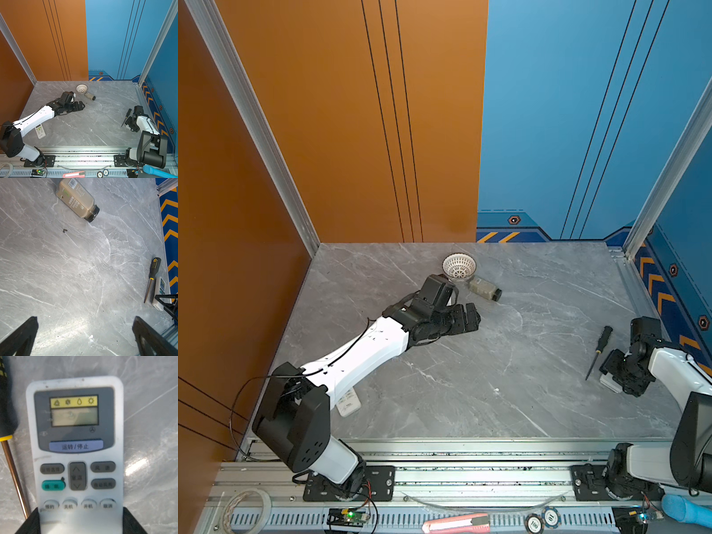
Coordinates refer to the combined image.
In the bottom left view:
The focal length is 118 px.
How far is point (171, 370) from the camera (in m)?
0.082
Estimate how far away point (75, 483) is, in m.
0.078
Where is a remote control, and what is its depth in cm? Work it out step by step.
Pixel: (76, 457)
Opposite edges: (33, 466), (123, 465)
Size in pixels = √((123 − 33)² + (466 − 465)²) = 90 px
Real size ≈ 6.0 cm
Depth = focal length × real size ÷ size in pixels = 118 × 6.0 ÷ 90 = 7.9 cm
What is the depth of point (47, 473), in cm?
7.9
